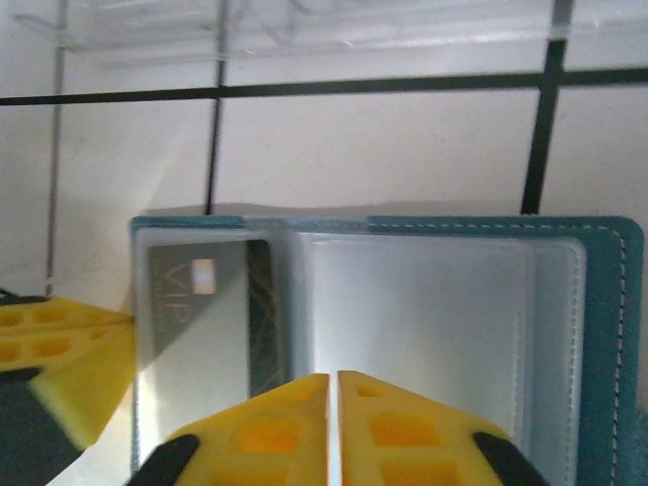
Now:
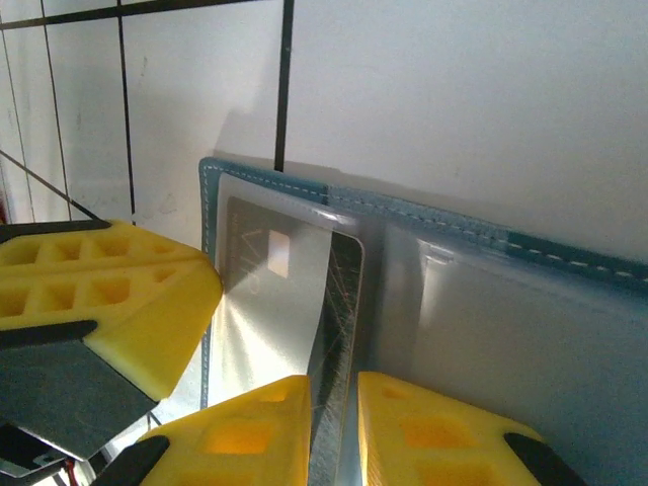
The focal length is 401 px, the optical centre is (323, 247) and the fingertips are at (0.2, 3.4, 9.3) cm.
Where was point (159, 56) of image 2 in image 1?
[94, 136]
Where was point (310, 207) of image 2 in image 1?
[228, 233]
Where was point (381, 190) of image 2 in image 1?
[289, 212]
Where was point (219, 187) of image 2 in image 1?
[138, 242]
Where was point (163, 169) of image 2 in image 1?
[89, 232]
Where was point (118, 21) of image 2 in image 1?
[54, 108]
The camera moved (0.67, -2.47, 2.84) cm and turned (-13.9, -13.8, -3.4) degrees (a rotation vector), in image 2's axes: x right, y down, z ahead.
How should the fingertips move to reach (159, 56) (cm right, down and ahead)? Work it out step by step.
Same point in image 1: (94, 136)
Lens distortion: small
With the camera's turn undone = (94, 136) rotated by (13.9, 13.8, 3.4) degrees = (202, 28)
Shift in x = 202 - 159 = 43 px
Pixels from centre = 202 - 323 = -121 px
Depth = (focal length · move right - pixels from centre · move ahead) / shift = (401 · 0.67 - (-121) · 2.84) / 43 = (268.67 - (-343.64)) / 43 = 612.31 / 43 = 14.2 cm
Right of the camera = (x - centre x) · depth / focal length = (159 - 323) · 14.2 / 401 = -5.8 cm
Down from the camera = (y - centre y) · depth / focal length = (56 - 247) · 14.2 / 401 = -6.8 cm
Offset = (right, down, depth) - fingertips = (-5.8, -6.8, 14.2) - (0.2, 3.4, 9.3) = (-6.0, -10.2, 4.9) cm
If I closed now, would that point be between the fingertips? no
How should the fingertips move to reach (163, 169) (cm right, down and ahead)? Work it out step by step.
Same point in image 1: (89, 232)
Lens distortion: small
With the camera's turn undone = (89, 232) rotated by (13.9, 13.8, 3.4) degrees = (202, 128)
Shift in y = 128 - 169 = -41 px
Pixels from centre = 128 - 247 = -119 px
Depth = (focal length · move down - pixels from centre · move ahead) / shift = (401 · (-2.47) - (-119) · 2.84) / (-41) = (-990.47 - (-337.96)) / (-41) = -652.51 / (-41) = 15.9 cm
Right of the camera = (x - centre x) · depth / focal length = (163 - 323) · 15.9 / 401 = -6.3 cm
Down from the camera = (y - centre y) · depth / focal length = (169 - 247) · 15.9 / 401 = -3.1 cm
Offset = (right, down, depth) - fingertips = (-6.3, -3.1, 15.9) - (0.2, 3.4, 9.3) = (-6.5, -6.5, 6.6) cm
If I closed now, would that point be between the fingertips? no
